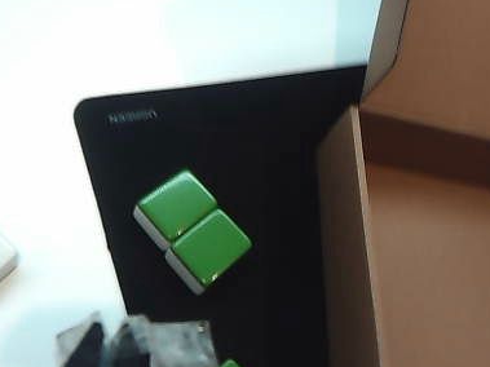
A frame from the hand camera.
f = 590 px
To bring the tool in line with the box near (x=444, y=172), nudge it right.
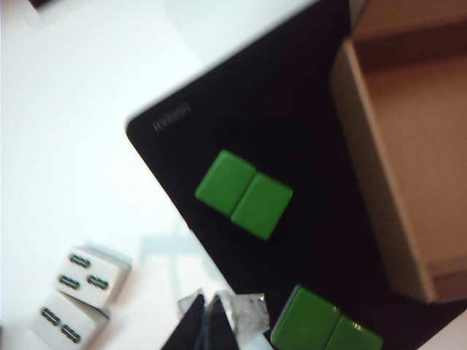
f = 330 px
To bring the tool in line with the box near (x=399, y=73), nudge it right.
